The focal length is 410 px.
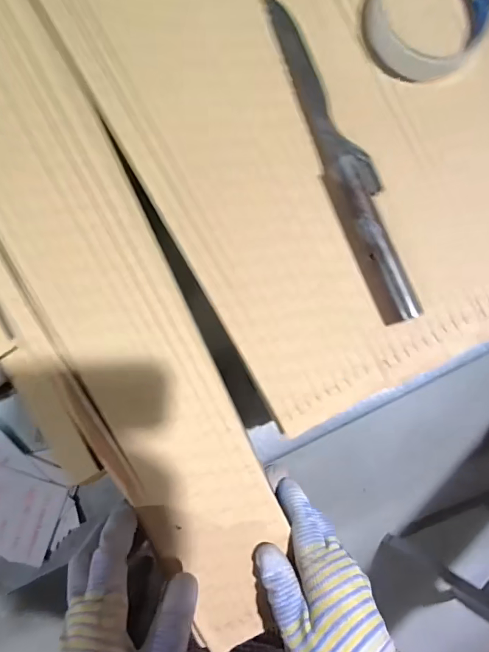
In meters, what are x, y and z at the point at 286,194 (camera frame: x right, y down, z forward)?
(0.030, -0.091, 0.302)

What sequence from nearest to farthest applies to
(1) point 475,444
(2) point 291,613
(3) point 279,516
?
(2) point 291,613
(3) point 279,516
(1) point 475,444

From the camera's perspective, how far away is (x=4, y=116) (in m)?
0.302

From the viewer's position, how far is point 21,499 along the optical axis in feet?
1.166

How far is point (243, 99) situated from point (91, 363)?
8.42 inches

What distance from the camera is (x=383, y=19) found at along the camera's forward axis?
30.8 cm

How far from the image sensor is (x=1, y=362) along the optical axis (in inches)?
11.64

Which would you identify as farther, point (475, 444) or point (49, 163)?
point (475, 444)

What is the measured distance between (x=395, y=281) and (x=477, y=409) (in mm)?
1247

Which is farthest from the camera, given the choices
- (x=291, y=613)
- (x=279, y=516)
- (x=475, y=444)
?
(x=475, y=444)

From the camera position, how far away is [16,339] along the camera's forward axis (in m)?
0.291

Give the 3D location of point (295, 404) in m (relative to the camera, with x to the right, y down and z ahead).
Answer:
(0.037, 0.057, 0.285)

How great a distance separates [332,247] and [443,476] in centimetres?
127.9

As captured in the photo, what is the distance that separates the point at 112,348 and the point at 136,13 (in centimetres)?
22.9

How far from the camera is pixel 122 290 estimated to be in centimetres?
29.7

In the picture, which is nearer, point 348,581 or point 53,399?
point 348,581

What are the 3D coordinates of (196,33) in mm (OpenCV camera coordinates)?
(-32, -198, 310)

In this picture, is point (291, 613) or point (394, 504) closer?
point (291, 613)

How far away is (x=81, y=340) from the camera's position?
290mm

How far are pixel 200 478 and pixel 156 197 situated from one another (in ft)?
0.659

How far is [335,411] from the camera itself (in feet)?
0.933

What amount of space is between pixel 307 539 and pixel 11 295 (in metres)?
0.268

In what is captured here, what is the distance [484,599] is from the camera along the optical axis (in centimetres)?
88.3
